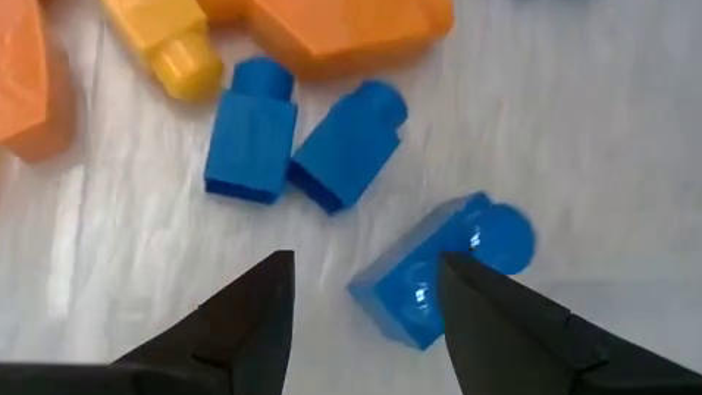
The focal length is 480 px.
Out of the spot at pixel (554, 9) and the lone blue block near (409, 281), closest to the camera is the lone blue block near (409, 281).
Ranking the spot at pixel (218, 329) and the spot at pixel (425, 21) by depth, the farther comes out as the spot at pixel (425, 21).
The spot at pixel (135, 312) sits 19.0 centimetres from the camera.
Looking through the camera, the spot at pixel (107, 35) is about 20.4 centimetres away.
